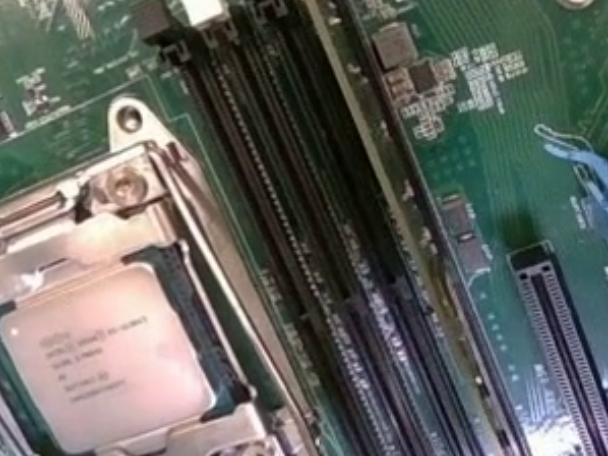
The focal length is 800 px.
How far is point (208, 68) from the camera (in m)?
0.161
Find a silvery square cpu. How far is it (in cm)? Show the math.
Location: (108, 361)
Opposite edges: (69, 284), (142, 436)
Apparent span = √((142 − 69)² + (436 − 284)²) = 169 px
Real span ≈ 4.0 cm
Depth = focal length × real span ÷ apparent span = 800 × 4.0 ÷ 169 = 18.9 cm
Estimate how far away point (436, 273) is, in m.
0.149
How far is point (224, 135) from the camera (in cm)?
16.6
